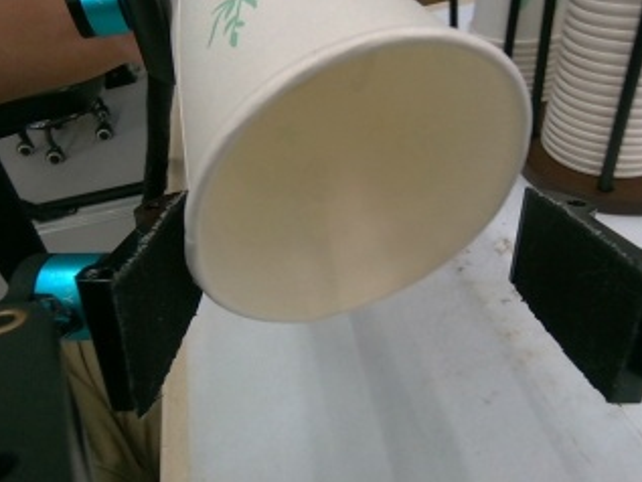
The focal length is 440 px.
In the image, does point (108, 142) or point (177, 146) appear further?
point (108, 142)

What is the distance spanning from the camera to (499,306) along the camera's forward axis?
206 millimetres

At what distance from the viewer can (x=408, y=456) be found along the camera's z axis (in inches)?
6.47

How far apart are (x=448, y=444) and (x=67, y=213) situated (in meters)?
1.683

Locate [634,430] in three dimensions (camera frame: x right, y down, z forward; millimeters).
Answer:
(114, 69, 159)

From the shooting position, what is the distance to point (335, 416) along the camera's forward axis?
0.180 meters

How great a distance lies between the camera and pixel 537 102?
270 mm

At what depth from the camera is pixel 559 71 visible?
24.0cm

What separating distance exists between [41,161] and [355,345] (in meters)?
2.093

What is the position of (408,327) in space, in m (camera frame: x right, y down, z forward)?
(0.041, 0.040, 0.206)

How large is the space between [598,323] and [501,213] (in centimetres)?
18.2

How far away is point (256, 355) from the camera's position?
20.7cm

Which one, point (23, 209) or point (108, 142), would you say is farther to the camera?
point (108, 142)

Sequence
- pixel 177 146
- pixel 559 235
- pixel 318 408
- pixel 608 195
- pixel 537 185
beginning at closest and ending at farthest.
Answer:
1. pixel 559 235
2. pixel 318 408
3. pixel 608 195
4. pixel 537 185
5. pixel 177 146

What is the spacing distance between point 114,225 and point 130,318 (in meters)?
1.528

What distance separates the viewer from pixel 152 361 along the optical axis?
0.081m

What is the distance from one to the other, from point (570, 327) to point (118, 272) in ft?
0.278

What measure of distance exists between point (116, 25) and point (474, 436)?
0.180 m

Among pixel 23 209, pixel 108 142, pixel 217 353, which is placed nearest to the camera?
pixel 217 353

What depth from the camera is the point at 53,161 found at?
1.852 meters

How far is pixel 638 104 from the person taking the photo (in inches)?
8.45

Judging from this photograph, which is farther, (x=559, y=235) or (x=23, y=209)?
(x=23, y=209)

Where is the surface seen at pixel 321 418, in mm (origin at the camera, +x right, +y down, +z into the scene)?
(0, 73, 180)
